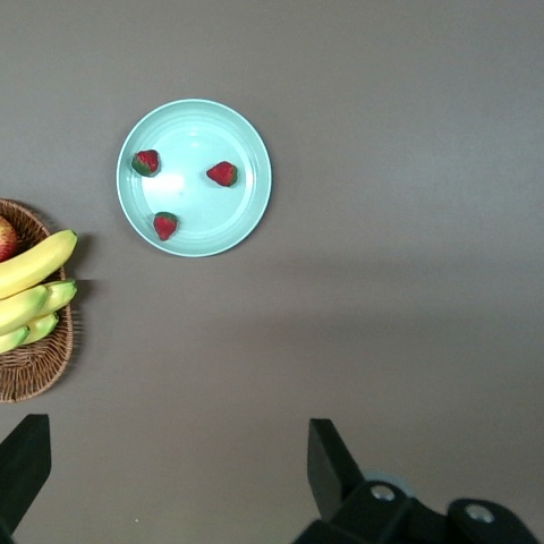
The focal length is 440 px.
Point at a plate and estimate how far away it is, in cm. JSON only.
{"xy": [195, 133], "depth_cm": 57.1}
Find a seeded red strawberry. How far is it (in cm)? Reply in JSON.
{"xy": [144, 163], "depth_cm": 55.1}
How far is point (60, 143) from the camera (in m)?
0.58
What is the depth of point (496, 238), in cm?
59.2
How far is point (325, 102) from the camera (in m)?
0.57
